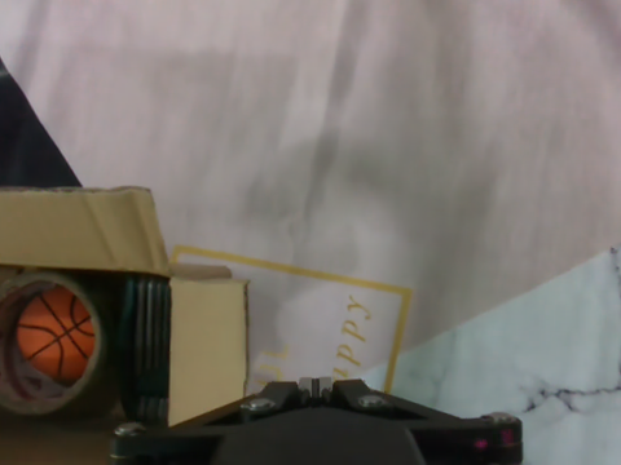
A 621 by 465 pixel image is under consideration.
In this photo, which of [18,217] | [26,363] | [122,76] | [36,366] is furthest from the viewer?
[122,76]

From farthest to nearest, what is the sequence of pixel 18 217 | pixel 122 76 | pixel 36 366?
1. pixel 122 76
2. pixel 36 366
3. pixel 18 217

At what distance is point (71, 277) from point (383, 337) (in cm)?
20.8

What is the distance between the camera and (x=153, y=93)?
0.429m

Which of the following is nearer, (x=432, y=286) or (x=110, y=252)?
(x=110, y=252)

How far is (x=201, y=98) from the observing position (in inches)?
16.83

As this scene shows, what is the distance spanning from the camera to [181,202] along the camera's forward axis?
1.390 ft

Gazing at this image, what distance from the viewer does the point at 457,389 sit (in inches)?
16.06

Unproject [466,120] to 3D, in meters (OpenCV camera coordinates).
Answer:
(0.112, -0.080, 0.417)

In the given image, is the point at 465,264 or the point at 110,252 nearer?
the point at 110,252

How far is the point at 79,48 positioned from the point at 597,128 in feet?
1.242

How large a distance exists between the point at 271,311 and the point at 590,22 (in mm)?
309

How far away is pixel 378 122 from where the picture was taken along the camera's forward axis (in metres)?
0.420

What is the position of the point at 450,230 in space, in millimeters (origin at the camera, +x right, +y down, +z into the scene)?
(100, -1, 414)

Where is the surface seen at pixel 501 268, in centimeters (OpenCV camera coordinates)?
(13.5, 2.5, 41.1)

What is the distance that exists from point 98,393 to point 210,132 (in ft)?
0.637

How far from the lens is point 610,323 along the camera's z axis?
1.334 feet

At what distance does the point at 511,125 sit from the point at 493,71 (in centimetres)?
4.1

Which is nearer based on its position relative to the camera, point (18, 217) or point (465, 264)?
point (18, 217)

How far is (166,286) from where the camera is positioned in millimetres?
358

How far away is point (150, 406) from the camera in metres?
0.385

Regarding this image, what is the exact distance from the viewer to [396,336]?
0.411 m

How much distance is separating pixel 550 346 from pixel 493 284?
0.190ft
